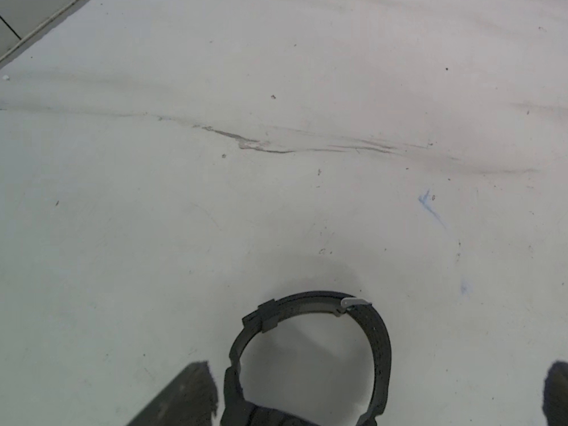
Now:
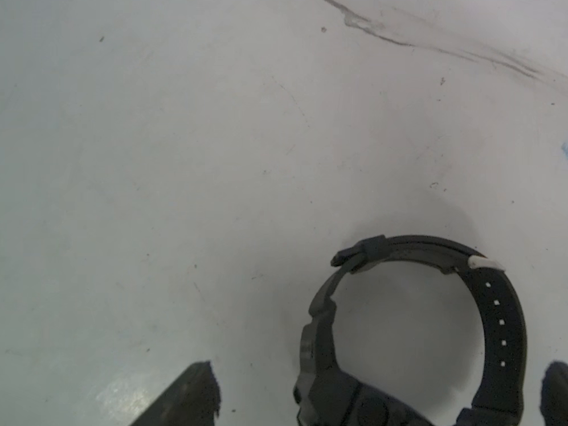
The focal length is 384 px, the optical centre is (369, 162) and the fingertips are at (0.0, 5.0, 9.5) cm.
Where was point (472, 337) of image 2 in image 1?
[366, 361]
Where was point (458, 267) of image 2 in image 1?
[341, 309]
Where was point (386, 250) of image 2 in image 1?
[278, 309]
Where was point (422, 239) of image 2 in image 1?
[305, 295]
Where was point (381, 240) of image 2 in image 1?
[272, 302]
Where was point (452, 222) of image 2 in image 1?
[339, 276]
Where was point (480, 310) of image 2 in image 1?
[368, 338]
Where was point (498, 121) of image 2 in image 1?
[366, 191]
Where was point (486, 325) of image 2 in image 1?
[373, 349]
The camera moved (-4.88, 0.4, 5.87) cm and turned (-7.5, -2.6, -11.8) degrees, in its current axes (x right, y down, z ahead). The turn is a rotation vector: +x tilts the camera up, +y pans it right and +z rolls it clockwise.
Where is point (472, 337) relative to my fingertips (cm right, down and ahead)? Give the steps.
Match in image 1: (366, 361)
Lens distortion: small
Without the rotation = (366, 361) rotated by (7.5, 2.6, 11.8) degrees = (350, 298)
Parallax in x = 350 - 472 = -122 px
Pixels from centre = 350 - 369 = -19 px
Depth = (focal length * move right - pixels from centre * move ahead) / parallax = (384 * (-4.88) - (-19) * 5.87) / (-122) = (-1873.92 - (-111.53)) / (-122) = -1762.39 / (-122) = 14.4 cm
Right of the camera ~ 3.8 cm
Down from the camera ~ 6.1 cm
From the fingertips = (right, down, depth) - fingertips = (3.8, 6.1, 14.4) - (0.0, 5.0, 9.5) = (3.8, 1.1, 4.9) cm
Between the fingers? no
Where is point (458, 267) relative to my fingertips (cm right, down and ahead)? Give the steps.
Match in image 1: (341, 309)
Lens distortion: small
Without the rotation = (341, 309) rotated by (7.5, 2.6, 11.8) degrees = (336, 247)
Parallax in x = 336 - 458 = -122 px
Pixels from centre = 336 - 369 = -33 px
Depth = (focal length * move right - pixels from centre * move ahead) / parallax = (384 * (-4.88) - (-33) * 5.87) / (-122) = (-1873.92 - (-193.71)) / (-122) = -1680.21 / (-122) = 13.8 cm
Right of the camera ~ 3.2 cm
Down from the camera ~ 3.5 cm
From the fingertips = (right, down, depth) - fingertips = (3.2, 3.5, 13.8) - (0.0, 5.0, 9.5) = (3.2, -1.5, 4.3) cm
Between the fingers? no
